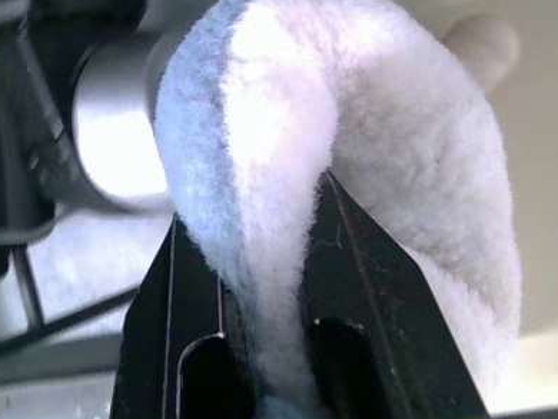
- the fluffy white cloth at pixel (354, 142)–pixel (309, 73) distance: 1.7 cm
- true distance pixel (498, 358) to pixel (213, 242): 6.5 cm
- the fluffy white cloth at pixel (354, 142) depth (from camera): 8.8 cm
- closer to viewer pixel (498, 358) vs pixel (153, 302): pixel (153, 302)
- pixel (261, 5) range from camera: 7.5 cm
